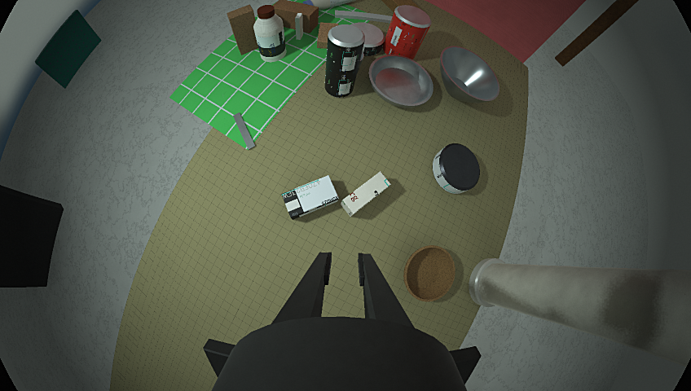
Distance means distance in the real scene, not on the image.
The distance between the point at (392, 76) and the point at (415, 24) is 0.116 m.
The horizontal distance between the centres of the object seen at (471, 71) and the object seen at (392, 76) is 0.140 m.
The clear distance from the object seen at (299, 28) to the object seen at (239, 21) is 0.076 m.
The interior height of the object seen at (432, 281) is 0.026 m.
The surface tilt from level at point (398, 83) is 0°.
